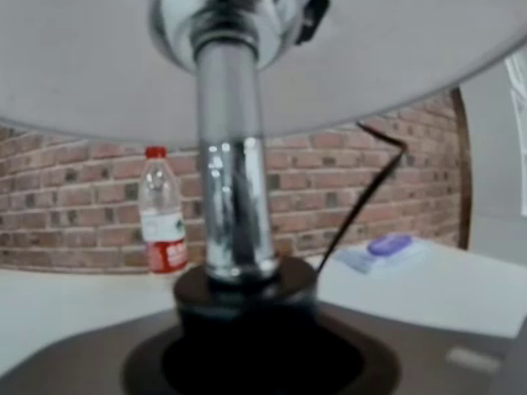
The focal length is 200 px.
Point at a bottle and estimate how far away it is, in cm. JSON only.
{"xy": [160, 210], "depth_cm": 27.4}
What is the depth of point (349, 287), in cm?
26.7
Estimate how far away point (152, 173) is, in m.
0.28
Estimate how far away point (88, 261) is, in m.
0.45
